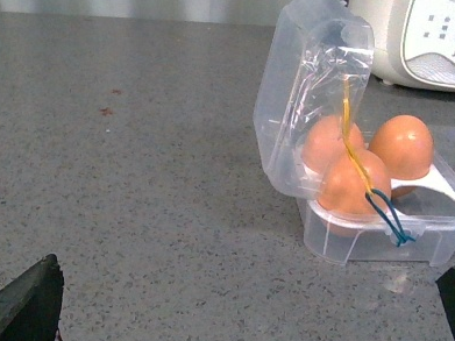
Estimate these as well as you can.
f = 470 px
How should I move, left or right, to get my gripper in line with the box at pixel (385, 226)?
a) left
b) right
b
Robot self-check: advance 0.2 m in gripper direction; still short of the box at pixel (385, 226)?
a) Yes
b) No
b
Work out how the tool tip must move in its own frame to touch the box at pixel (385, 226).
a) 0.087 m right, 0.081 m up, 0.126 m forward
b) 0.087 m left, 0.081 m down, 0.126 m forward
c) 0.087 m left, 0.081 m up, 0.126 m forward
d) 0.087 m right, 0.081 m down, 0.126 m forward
d
